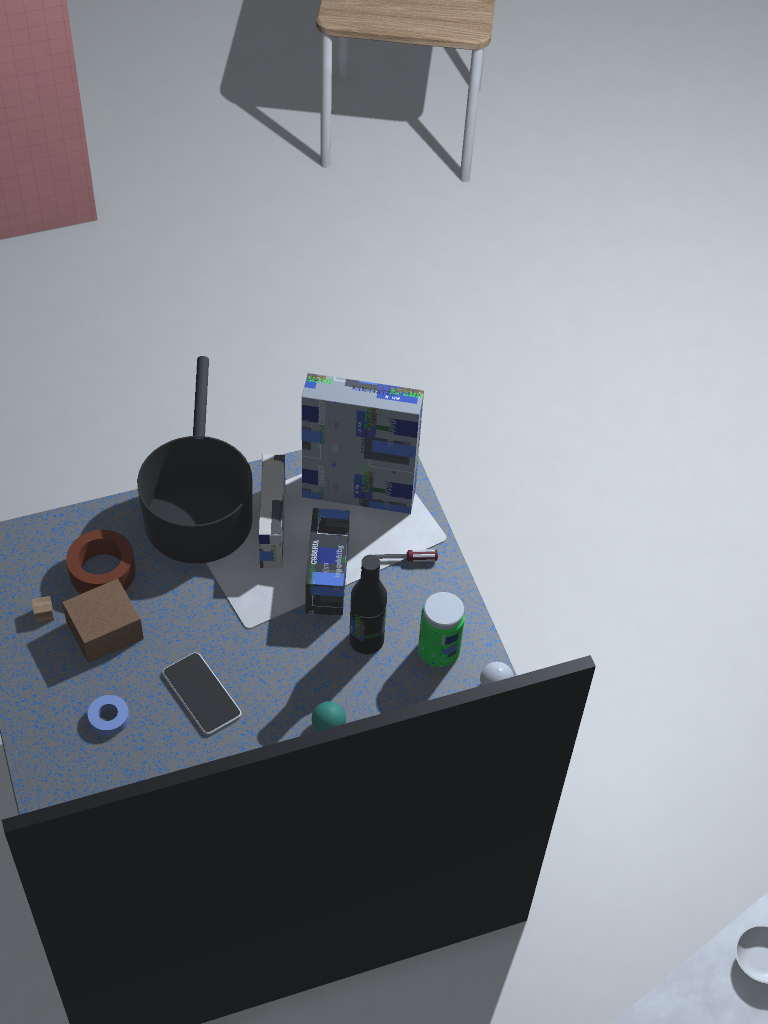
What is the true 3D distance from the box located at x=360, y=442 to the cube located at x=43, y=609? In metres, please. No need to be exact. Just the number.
0.6
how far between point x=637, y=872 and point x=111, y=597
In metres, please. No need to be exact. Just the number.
1.2
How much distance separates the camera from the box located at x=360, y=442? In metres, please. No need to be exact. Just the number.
2.8
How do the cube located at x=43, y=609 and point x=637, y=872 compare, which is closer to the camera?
cube located at x=43, y=609
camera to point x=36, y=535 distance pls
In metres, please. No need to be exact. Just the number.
2.9
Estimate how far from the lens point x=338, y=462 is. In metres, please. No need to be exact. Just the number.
2.9
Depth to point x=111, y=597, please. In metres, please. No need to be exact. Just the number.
2.7
